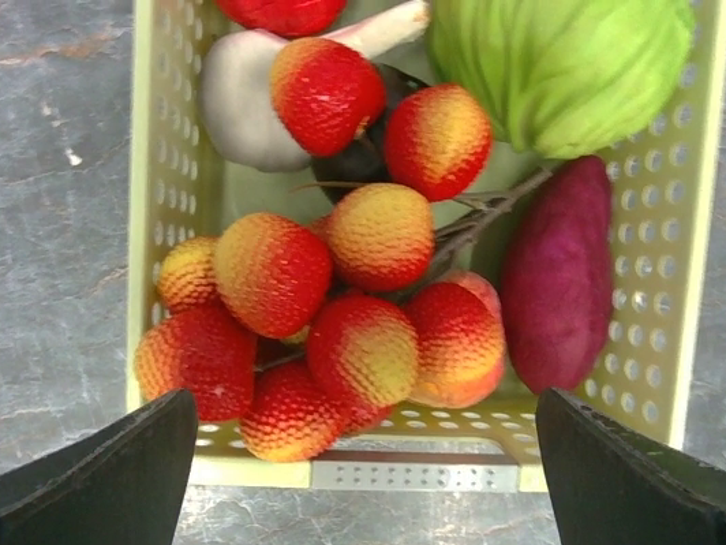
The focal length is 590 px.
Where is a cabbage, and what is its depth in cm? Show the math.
Pixel: (567, 64)
Endpoints: (442, 79), (677, 79)
Apparent span = 677 − 442 = 235 px
True span ≈ 8.5 cm
Depth = focal length × true span ÷ apparent span = 590 × 8.5 ÷ 235 = 21.3 cm
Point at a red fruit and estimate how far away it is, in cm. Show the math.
Pixel: (326, 85)
Endpoints: (284, 48), (361, 133)
Apparent span = √((361 − 284)² + (133 − 48)²) = 115 px
True span ≈ 3.7 cm
Depth = focal length × true span ÷ apparent span = 590 × 3.7 ÷ 115 = 19.0 cm
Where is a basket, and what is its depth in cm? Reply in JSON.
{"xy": [459, 451], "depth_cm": 23.3}
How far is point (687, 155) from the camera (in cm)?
22.8
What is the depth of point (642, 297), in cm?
25.6
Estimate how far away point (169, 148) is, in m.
0.220
